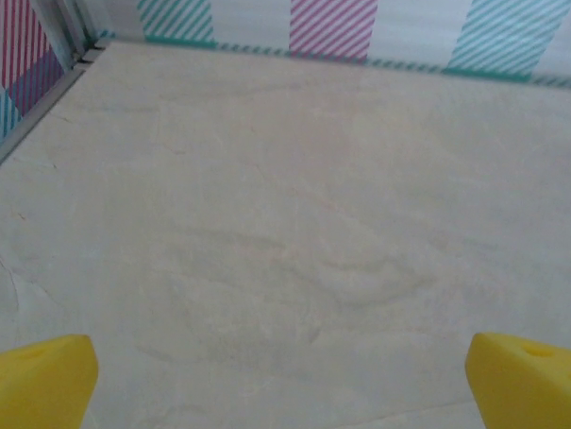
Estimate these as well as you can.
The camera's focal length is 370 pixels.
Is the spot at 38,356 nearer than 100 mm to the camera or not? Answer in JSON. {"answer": true}
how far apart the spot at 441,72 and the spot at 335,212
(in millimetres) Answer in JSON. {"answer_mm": 248}
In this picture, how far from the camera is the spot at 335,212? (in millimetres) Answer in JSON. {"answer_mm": 263}
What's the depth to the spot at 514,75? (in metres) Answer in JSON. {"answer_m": 0.394}
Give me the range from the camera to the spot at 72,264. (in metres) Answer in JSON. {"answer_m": 0.231}
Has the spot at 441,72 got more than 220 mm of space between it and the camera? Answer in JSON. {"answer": true}
